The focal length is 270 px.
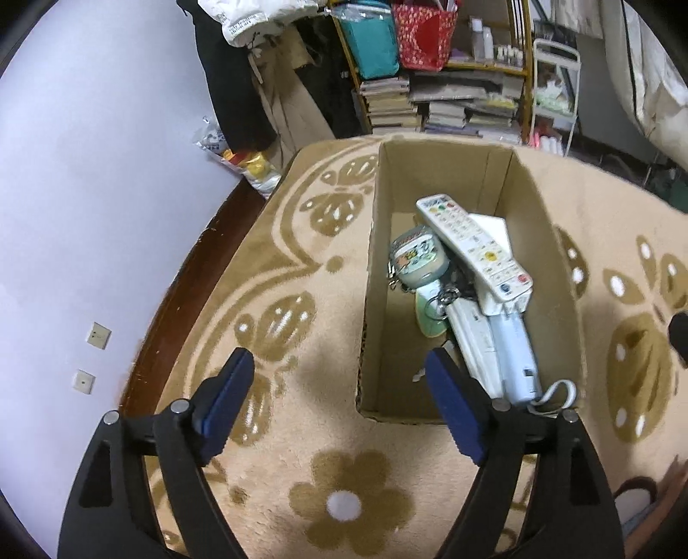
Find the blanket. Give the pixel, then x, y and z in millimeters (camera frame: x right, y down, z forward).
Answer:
(300, 310), at (-46, 34, 311)

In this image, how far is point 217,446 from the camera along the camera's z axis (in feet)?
0.21

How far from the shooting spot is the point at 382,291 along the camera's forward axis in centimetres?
23.1

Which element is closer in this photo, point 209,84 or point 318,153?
point 318,153

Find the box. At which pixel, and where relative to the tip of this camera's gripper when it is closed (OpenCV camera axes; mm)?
[546,240], offset (166, -67, 33)

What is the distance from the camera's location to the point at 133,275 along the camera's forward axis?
2.653 feet

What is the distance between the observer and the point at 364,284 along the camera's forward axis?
30.1cm

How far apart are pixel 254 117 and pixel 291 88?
0.18m

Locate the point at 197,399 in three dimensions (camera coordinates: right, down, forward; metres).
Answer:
(-0.046, 0.038, 0.070)

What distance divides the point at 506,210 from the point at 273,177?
103.6 cm

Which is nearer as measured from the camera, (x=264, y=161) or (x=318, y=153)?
(x=318, y=153)

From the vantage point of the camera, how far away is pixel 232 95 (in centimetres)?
71.7

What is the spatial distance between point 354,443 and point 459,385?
18.0 centimetres

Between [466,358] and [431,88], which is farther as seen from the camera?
[431,88]

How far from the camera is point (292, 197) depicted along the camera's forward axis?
17.58 inches

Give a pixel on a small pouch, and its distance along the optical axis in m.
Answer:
(419, 260), 0.244 m

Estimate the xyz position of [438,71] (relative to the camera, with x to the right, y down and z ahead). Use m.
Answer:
(0.334, -0.713, 0.644)

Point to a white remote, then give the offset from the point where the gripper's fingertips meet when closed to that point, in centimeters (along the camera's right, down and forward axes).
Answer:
(473, 245), offset (12.0, -6.7, 8.6)

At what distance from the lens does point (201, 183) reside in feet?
3.27

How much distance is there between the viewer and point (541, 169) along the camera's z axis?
313 millimetres

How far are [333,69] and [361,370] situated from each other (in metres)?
1.17
